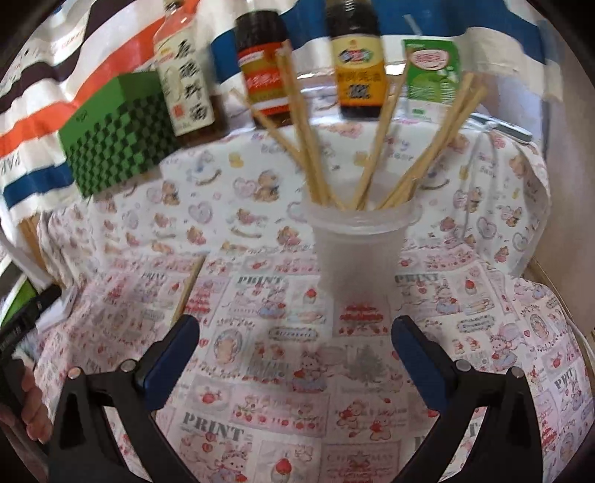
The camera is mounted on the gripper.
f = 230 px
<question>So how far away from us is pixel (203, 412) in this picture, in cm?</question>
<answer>13.6cm.</answer>
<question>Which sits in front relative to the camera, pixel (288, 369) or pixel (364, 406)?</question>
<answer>Pixel (364, 406).</answer>
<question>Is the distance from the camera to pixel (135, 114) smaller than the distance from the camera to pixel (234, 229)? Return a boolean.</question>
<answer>True</answer>
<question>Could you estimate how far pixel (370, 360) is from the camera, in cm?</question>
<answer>15.8cm.</answer>
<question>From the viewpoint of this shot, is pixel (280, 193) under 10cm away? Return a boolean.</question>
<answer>False</answer>
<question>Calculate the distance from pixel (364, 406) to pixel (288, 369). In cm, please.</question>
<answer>6.7cm.</answer>
